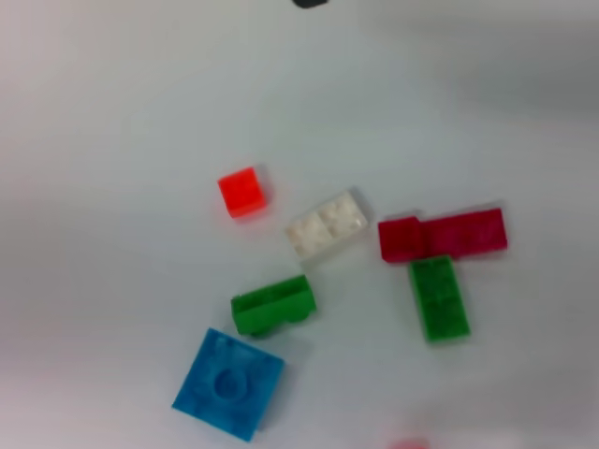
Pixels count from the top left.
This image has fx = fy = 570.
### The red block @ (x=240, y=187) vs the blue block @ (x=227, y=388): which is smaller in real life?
The red block

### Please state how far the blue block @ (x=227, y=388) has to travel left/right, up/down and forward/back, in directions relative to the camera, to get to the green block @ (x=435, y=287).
0.08 meters to the right, 0.04 meters up, 0.01 meters forward

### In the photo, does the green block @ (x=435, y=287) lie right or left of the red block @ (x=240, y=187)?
Right

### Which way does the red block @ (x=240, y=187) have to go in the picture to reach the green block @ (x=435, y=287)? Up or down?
Down

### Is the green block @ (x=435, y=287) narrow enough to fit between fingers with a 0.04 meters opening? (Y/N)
Y

